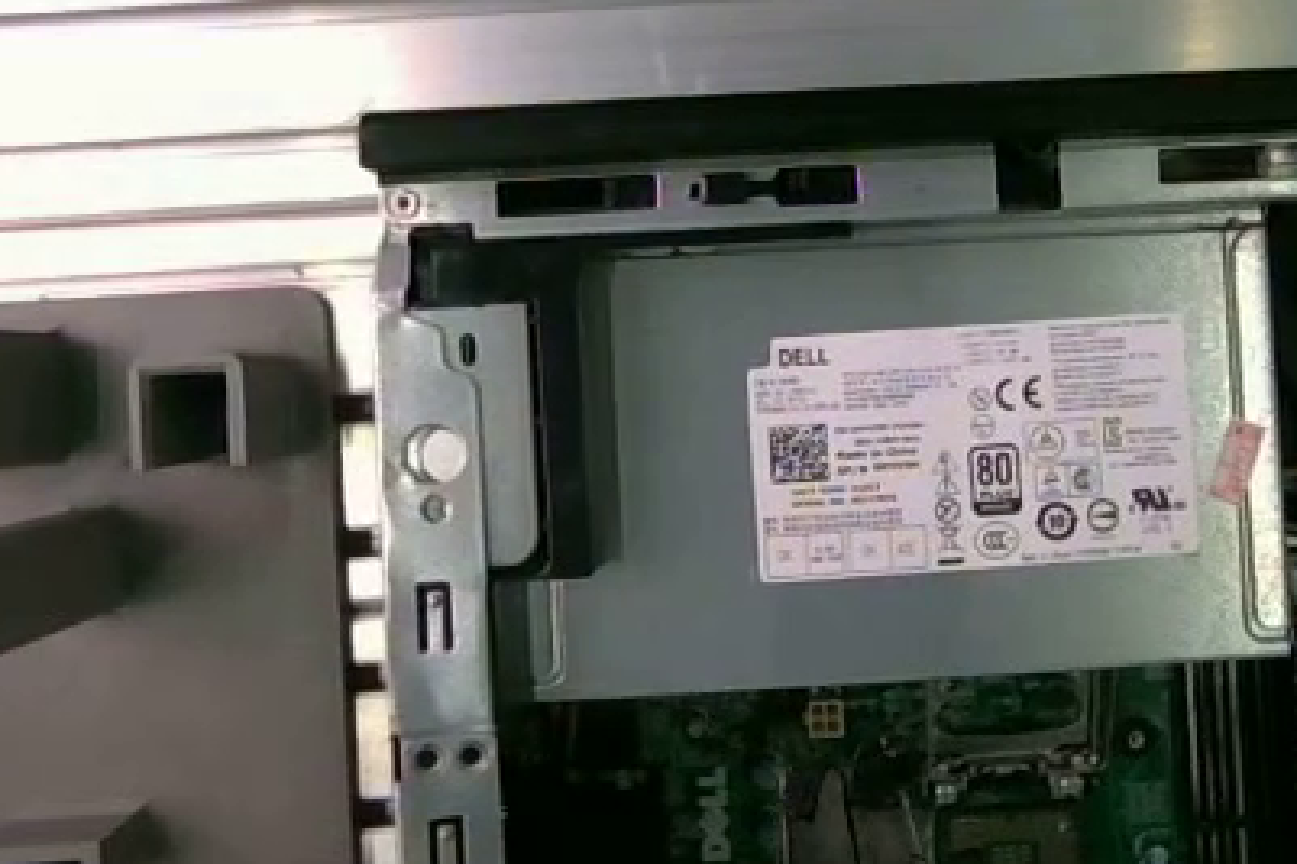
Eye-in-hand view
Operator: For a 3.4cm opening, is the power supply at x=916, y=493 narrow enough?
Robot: no
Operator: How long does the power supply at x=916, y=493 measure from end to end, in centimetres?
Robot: Probably 11.1cm.
